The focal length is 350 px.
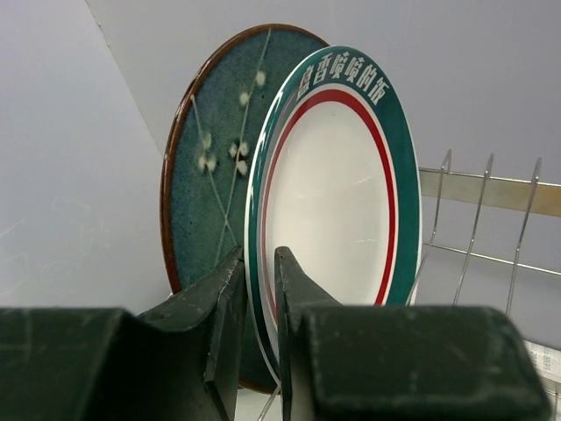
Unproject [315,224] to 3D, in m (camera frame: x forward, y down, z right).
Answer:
(0.203, 0.006, 0.024)

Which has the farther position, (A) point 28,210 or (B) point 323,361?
(A) point 28,210

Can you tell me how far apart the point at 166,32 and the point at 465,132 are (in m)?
0.415

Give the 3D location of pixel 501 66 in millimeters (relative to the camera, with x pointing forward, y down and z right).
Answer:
(318, -138, 213)

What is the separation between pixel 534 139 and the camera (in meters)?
0.341

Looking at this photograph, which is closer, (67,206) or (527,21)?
(527,21)

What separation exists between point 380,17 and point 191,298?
36.3 cm

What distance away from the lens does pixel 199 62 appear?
0.492 meters

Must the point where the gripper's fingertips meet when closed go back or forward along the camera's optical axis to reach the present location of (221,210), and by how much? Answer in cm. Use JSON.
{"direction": "forward", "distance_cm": 2.2}

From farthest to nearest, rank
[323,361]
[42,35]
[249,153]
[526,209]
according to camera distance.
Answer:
[42,35] → [526,209] → [249,153] → [323,361]

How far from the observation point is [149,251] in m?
0.693

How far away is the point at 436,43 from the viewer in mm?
334

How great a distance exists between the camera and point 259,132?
0.191 meters

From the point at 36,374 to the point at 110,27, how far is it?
62.4 centimetres

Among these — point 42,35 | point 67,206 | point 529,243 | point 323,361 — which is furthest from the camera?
point 67,206

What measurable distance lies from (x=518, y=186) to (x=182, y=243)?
24.3cm

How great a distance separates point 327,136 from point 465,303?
1.555 ft

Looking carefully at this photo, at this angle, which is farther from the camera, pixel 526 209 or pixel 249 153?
pixel 526 209

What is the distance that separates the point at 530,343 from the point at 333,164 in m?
0.522

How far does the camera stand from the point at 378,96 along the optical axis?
209mm

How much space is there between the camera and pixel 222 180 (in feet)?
0.565

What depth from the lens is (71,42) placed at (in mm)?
505

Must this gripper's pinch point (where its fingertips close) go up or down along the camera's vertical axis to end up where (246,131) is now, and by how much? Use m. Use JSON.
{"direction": "up", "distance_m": 0.061}

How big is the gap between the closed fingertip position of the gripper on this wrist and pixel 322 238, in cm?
7.1

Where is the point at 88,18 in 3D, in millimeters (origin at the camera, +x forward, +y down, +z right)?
(518, -297, -283)

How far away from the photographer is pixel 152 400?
0.046 m

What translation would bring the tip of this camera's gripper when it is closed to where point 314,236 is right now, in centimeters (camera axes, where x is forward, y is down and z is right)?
(5.5, -0.3, 2.9)
